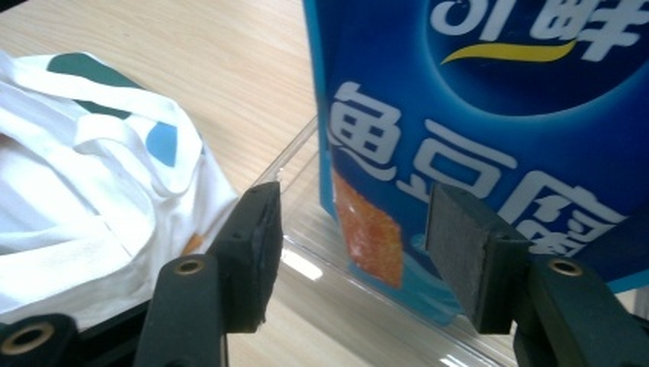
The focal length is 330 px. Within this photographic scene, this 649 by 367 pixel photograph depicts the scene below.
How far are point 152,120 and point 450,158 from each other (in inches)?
11.06

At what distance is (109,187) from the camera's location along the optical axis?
0.260 m

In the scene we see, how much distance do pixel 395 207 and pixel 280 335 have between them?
0.454 feet

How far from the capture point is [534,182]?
0.121 meters

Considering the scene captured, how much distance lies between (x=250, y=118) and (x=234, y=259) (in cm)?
30.3

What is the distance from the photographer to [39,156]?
1.053 feet

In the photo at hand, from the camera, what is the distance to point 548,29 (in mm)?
98

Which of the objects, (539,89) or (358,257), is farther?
(358,257)

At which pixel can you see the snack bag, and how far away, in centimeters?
(492, 115), 11.8 centimeters

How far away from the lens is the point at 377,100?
5.50 inches

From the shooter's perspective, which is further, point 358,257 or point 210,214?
point 210,214

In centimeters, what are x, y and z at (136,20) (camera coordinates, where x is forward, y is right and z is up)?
(46.0, -26.0, 22.7)

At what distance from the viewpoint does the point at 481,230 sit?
7.4 centimetres

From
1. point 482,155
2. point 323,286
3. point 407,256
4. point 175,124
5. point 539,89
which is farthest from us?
point 175,124

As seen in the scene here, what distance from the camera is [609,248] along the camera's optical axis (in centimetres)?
12.0

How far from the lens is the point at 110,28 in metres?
0.450

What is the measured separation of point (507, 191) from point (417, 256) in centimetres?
6.5

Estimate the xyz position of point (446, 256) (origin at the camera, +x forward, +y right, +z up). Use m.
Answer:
(0.091, 0.034, -0.020)
